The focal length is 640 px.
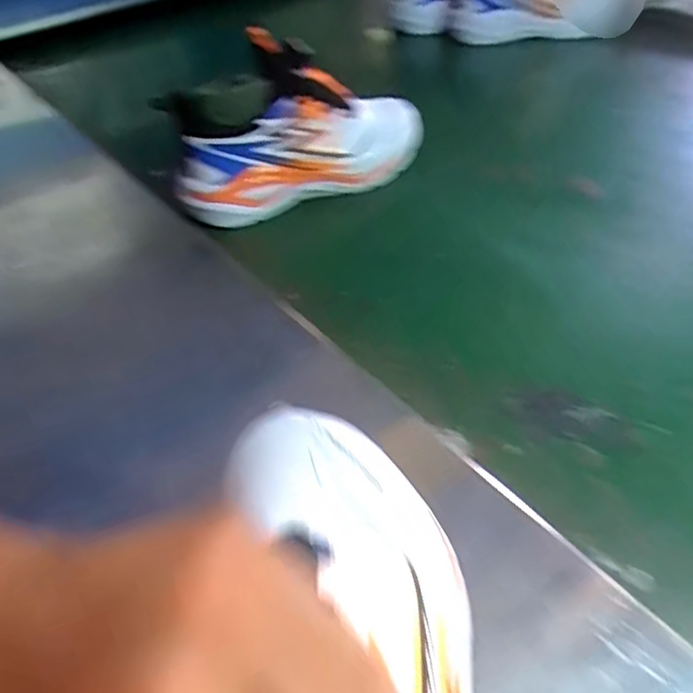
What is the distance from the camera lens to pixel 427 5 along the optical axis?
968 millimetres

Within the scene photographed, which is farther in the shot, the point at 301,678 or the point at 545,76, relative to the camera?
the point at 545,76

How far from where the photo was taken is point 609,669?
28.0 centimetres

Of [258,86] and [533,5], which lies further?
[533,5]

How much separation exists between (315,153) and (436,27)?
550 millimetres

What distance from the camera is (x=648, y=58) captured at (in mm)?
1024

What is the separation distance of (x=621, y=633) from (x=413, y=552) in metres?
0.117

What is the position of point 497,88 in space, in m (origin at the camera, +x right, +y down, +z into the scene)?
(0.231, -0.394, 0.971)

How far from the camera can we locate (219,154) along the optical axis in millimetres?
550

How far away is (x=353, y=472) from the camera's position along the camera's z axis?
269 mm

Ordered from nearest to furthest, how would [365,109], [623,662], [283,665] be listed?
[283,665] → [623,662] → [365,109]

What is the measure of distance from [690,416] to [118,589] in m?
0.402

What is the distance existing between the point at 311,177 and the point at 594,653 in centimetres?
46.3

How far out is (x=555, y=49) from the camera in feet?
3.298

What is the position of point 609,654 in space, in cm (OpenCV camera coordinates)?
(11.7, 13.7, 28.4)

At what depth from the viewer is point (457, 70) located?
934 mm

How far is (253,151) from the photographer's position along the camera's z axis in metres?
0.565

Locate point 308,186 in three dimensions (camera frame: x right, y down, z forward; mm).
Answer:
(-36, -153, 609)

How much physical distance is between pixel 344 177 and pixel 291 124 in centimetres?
7.9

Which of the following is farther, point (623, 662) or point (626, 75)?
point (626, 75)

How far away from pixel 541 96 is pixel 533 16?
11.5cm

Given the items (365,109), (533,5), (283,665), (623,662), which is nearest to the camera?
(283,665)

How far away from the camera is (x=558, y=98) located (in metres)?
1.006
